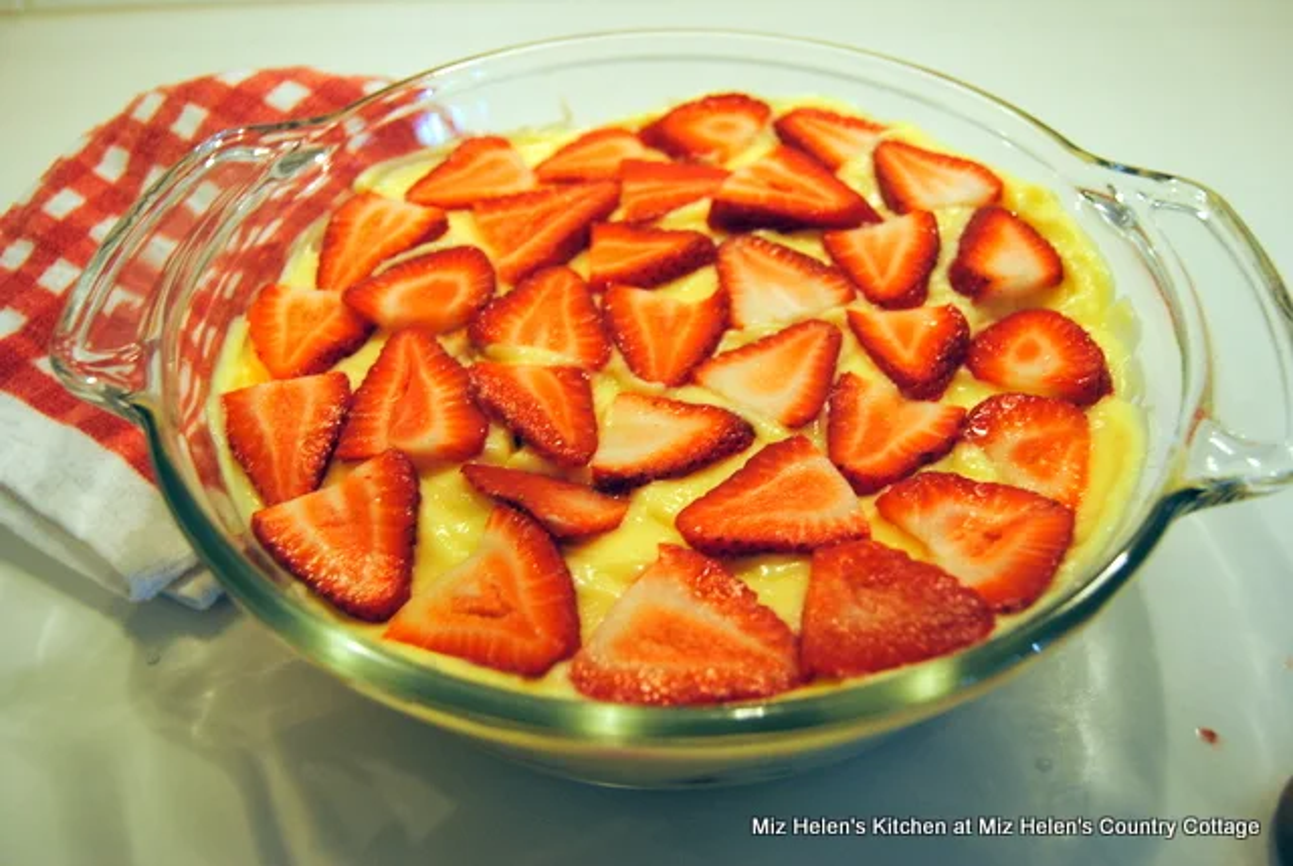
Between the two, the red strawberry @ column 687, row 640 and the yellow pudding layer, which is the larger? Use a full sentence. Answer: Size-wise, of the red strawberry @ column 687, row 640 and the yellow pudding layer, the bigger one is the yellow pudding layer.
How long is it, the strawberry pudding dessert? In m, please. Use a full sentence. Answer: The maximum extent of the strawberry pudding dessert is roughly 0.216m.
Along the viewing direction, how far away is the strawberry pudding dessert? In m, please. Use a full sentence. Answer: Seen from the camera, the strawberry pudding dessert lies at a depth of 0.392m.
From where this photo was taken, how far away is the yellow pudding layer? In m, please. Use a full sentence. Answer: The distance between the lens and the yellow pudding layer is 0.378m.
